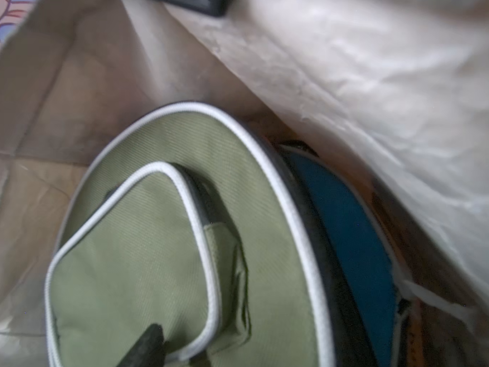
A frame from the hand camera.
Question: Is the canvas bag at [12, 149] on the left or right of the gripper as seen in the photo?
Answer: left

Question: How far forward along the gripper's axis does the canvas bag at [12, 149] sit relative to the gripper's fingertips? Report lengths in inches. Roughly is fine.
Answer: 2

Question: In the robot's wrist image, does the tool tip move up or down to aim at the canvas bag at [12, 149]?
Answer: up

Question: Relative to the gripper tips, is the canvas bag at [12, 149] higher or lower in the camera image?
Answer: higher

